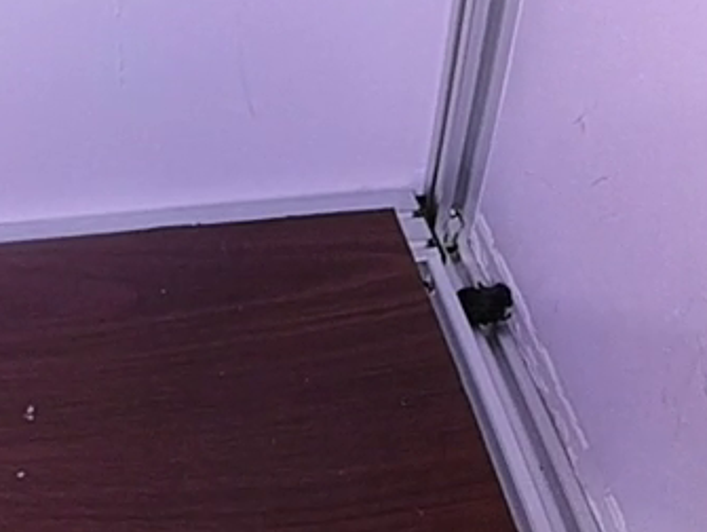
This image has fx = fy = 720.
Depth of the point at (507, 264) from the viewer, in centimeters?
44.9

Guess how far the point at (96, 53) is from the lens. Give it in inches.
14.6

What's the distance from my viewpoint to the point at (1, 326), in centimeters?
36.1

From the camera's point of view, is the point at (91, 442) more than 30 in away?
No

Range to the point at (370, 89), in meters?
0.429

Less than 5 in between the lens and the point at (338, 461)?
No

